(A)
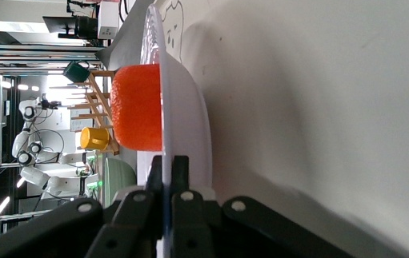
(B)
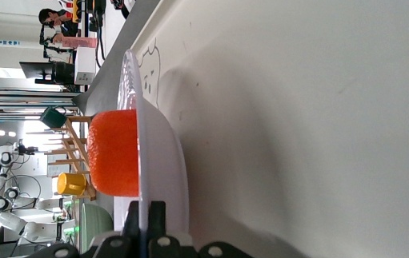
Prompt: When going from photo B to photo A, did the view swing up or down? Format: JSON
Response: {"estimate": "down"}

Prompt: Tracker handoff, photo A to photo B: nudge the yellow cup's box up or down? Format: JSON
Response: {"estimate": "down"}

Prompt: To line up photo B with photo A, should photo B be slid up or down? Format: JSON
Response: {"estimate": "up"}

